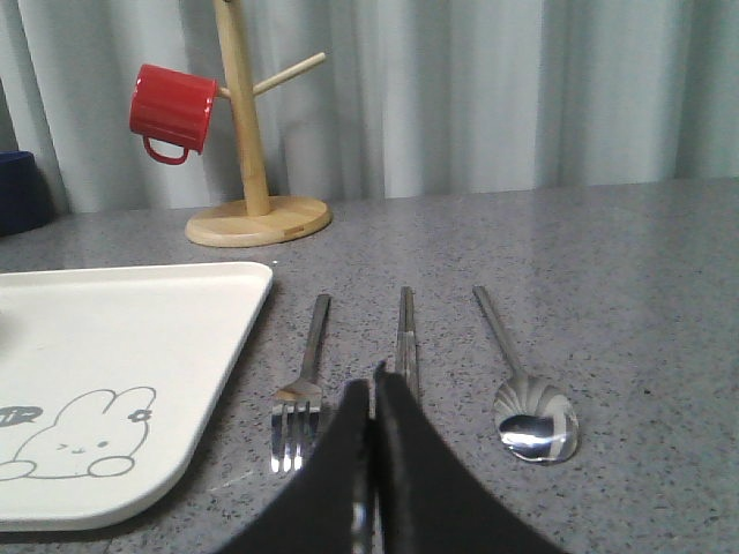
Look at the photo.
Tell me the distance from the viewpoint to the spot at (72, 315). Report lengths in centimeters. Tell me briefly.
The spot at (72, 315) lies at roughly 41.4 cm from the camera.
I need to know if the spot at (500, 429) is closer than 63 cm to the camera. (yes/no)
Yes.
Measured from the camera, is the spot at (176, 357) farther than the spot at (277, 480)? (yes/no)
Yes.
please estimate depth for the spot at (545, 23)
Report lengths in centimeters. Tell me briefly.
From the lens, the spot at (545, 23) is about 59.8 cm away.
